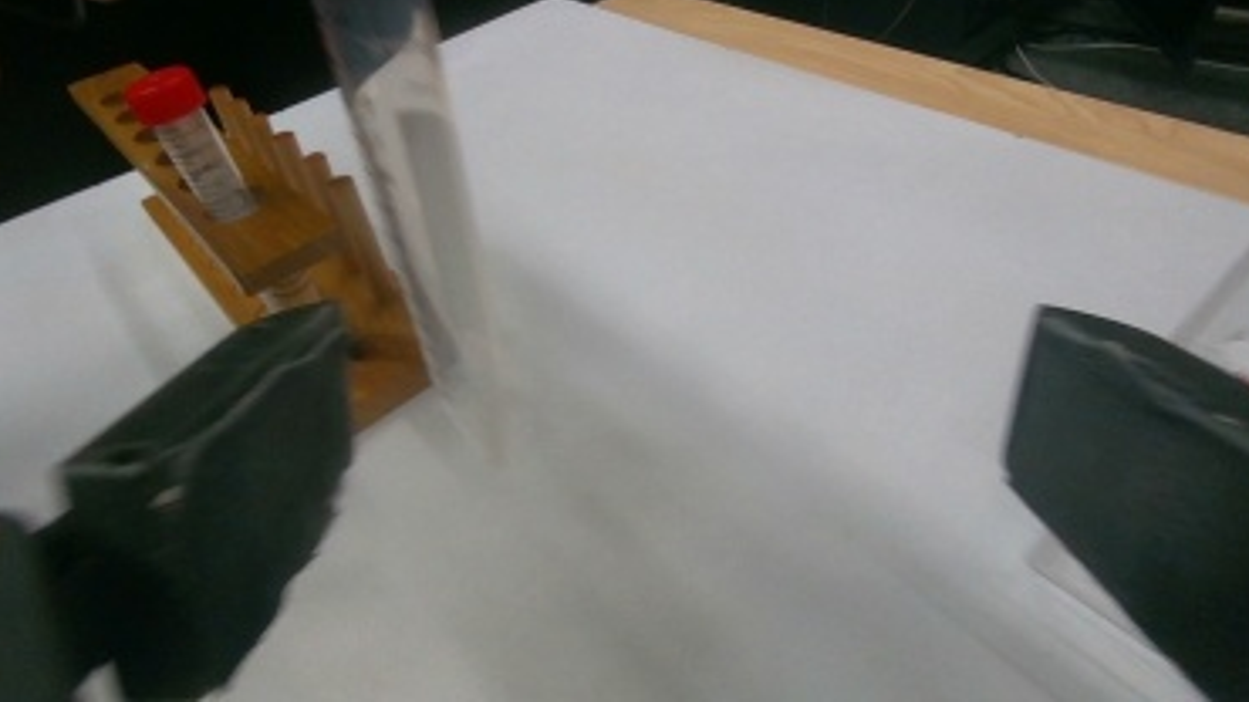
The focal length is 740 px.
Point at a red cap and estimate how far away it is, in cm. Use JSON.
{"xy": [163, 92], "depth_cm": 22.3}
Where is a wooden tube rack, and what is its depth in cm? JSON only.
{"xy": [308, 237], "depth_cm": 23.5}
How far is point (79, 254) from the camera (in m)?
0.413
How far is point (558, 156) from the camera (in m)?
0.419
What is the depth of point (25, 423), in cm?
31.3
